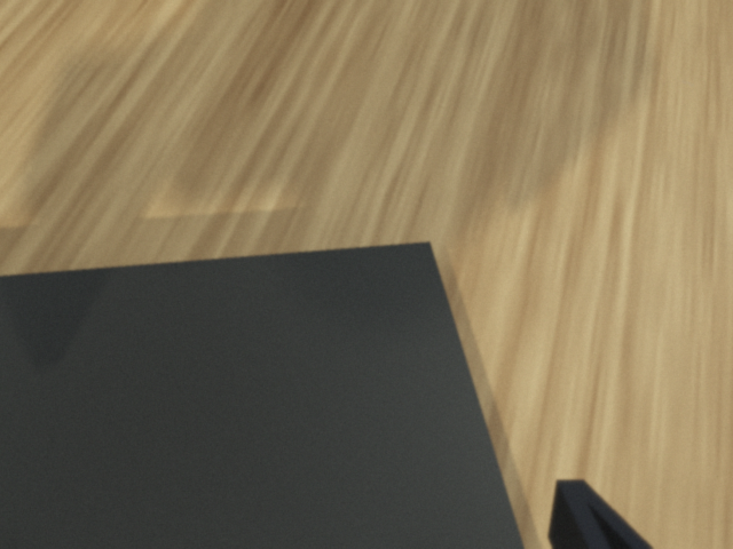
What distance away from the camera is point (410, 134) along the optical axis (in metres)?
0.19

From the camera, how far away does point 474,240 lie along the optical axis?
0.570 feet

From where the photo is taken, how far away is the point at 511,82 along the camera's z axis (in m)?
0.20

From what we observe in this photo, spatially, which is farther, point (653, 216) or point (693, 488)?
point (653, 216)

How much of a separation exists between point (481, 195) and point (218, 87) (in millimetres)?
72

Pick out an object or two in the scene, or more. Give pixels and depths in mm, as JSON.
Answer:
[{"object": "tile", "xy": [190, 407], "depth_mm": 131}]

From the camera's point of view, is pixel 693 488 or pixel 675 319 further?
pixel 675 319

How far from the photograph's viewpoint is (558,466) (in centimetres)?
14.9

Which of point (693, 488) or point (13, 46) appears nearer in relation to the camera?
point (693, 488)

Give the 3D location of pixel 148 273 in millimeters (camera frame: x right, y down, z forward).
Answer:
(-44, 0, 143)

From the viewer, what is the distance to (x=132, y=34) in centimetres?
18.5

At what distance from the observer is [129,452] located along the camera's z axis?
0.12 m

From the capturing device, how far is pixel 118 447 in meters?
0.12

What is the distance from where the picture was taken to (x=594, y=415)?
0.513 ft

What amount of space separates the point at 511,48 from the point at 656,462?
12.2 centimetres

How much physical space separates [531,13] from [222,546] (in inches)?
7.04

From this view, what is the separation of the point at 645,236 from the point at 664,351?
0.106 ft

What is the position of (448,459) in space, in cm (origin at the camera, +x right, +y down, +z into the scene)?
(1.5, 3.5, 13.6)
